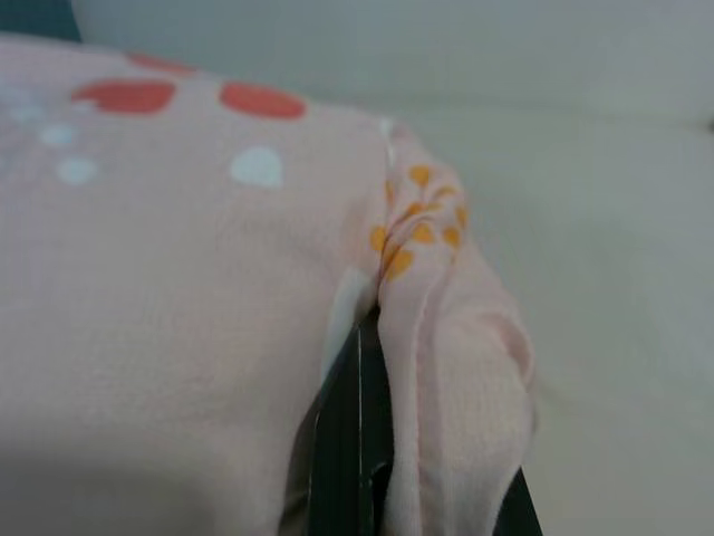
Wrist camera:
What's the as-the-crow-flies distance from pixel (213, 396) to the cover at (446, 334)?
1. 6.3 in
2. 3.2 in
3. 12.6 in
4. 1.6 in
4.
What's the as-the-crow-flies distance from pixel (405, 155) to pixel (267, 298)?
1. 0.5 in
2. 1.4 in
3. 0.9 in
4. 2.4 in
4.
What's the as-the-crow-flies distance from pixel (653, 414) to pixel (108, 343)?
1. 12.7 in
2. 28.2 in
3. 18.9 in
1.
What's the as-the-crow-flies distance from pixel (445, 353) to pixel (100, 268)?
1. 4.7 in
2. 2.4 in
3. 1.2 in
2.
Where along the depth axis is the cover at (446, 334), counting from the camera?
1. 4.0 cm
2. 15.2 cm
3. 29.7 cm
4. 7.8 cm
4.
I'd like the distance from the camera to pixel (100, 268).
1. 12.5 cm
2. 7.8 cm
2.
